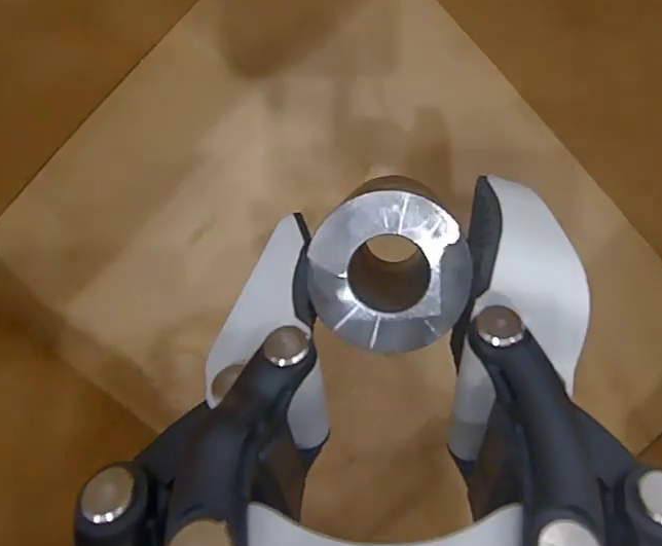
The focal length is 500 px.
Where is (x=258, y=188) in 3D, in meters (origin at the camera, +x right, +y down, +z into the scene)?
(-0.030, -0.034, 0.215)

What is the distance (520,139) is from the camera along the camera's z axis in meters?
0.200

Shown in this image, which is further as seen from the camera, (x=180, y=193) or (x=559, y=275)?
(x=180, y=193)

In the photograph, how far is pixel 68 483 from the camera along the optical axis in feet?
0.646

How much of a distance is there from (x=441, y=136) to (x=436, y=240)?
11.0 centimetres

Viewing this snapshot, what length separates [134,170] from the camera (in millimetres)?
216

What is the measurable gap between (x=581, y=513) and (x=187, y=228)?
0.190m

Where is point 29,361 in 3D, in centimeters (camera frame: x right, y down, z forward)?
(-11.7, 3.4, 22.1)

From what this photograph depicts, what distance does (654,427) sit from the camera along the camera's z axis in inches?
9.28

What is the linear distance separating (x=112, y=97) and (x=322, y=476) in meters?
0.189

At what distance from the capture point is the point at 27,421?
20.2 cm

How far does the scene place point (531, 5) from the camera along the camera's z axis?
0.422 ft

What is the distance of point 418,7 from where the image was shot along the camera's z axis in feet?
0.617

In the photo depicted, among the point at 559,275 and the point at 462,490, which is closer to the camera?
the point at 559,275

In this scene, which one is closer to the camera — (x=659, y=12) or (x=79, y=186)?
(x=659, y=12)

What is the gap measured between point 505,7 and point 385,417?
0.597ft

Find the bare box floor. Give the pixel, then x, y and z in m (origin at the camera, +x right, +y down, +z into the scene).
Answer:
(177,188), at (-0.063, -0.034, 0.217)

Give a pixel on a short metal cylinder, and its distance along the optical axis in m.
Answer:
(435, 300), 0.111 m

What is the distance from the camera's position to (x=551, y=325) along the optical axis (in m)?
0.091
